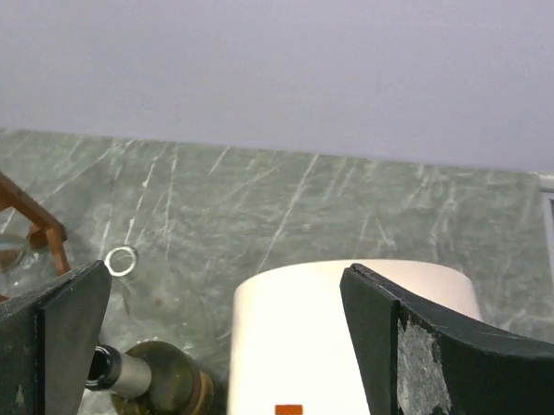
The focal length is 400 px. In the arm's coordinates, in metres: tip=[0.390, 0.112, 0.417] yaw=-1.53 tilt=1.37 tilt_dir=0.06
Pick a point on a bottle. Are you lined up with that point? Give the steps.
Bottle: at (165, 396)
Spot straight below the gripper: (262, 359)
Gap right in the image: about -0.084 m
Gap up in the image: about -0.023 m
Image right, in the arm's axes = (cos(yaw), sin(yaw)) = (cos(-1.53), sin(-1.53)) = (0.041, -0.999)
Image up, in the arm's axes = (-sin(yaw), cos(yaw)) = (0.999, 0.041)
Move = gap right * image right + gap up * image up = -0.084 * (0.041, -0.999) + (-0.023) * (0.999, 0.041) = (-0.026, 0.083) m
Goal = tip + move = (0.390, 0.112) + (-0.026, 0.083) = (0.364, 0.195) m
Length of the move = sqrt((-0.026)^2 + 0.083^2) = 0.087 m
Lined up (within 0.02 m)? 0.087 >= 0.02, so no
